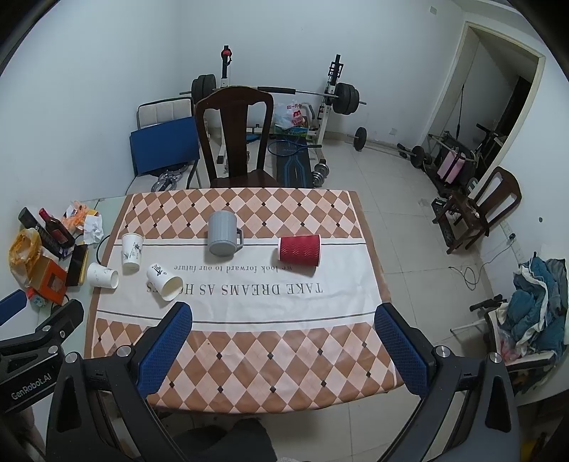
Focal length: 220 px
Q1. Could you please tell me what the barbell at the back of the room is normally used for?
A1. It is normally used for lifting weights as exercise.

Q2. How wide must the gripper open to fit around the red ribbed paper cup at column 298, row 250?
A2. 10.9cm

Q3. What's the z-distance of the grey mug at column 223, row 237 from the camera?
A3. 54.8cm

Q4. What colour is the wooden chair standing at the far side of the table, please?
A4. Dark brown.

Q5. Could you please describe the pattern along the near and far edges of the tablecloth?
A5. Brown and cream diamonds.

